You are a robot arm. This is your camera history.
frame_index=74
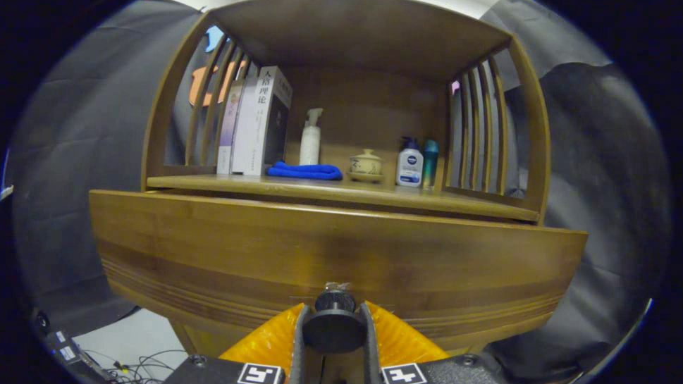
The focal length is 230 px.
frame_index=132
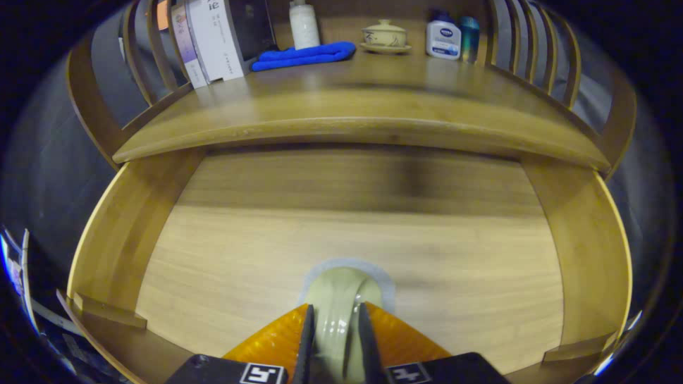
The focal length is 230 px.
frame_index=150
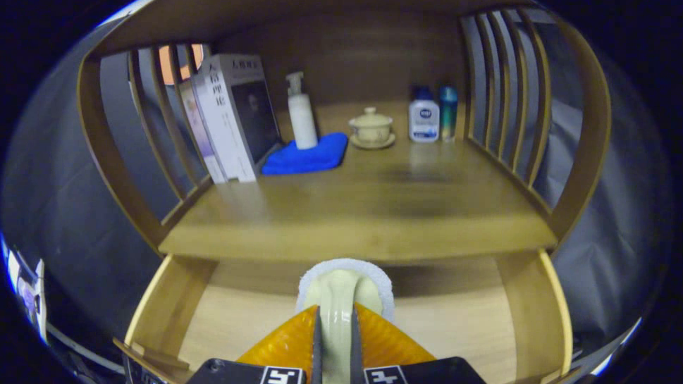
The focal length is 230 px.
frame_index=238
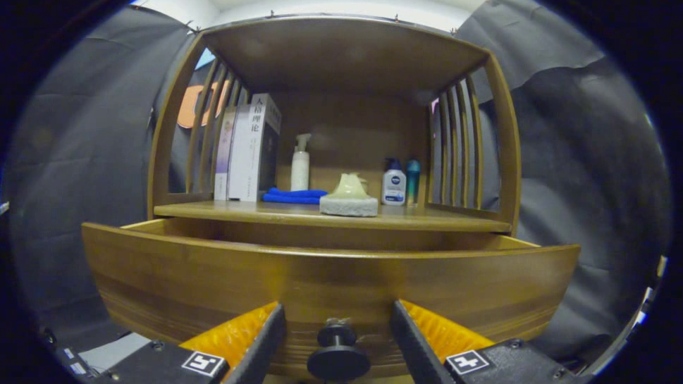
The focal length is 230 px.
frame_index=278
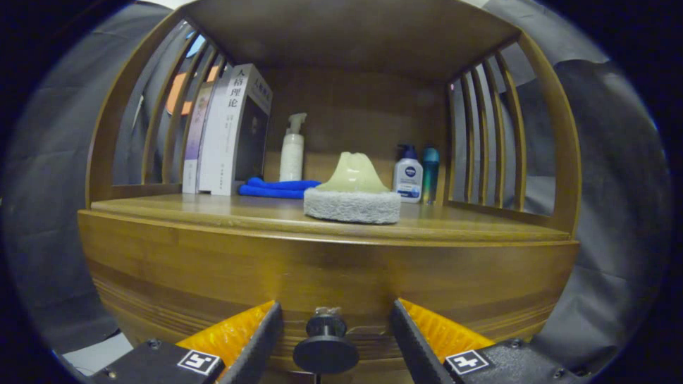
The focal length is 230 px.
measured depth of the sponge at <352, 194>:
15.4 centimeters
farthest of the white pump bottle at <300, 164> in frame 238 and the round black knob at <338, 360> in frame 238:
the white pump bottle
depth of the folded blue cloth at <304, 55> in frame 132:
26.7 centimeters
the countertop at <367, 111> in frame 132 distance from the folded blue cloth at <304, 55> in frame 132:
22.5 centimeters
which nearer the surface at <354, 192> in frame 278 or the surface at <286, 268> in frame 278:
the surface at <286, 268> in frame 278
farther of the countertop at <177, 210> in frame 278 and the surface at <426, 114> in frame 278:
the surface at <426, 114> in frame 278
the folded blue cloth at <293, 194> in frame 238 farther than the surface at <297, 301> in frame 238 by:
34.0 centimeters
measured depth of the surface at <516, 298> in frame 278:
13.7 centimeters
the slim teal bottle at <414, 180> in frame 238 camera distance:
61.8 centimeters
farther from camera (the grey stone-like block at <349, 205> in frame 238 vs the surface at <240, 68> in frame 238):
the surface at <240, 68> in frame 238
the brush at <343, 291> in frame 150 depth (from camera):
12.4 centimeters
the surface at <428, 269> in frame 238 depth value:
13.6 centimeters
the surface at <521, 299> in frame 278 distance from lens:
13.7 centimeters
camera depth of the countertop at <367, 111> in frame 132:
13.8 centimeters
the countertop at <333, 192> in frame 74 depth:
22.2 centimeters
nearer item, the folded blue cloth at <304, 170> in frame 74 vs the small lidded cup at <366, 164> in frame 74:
the folded blue cloth
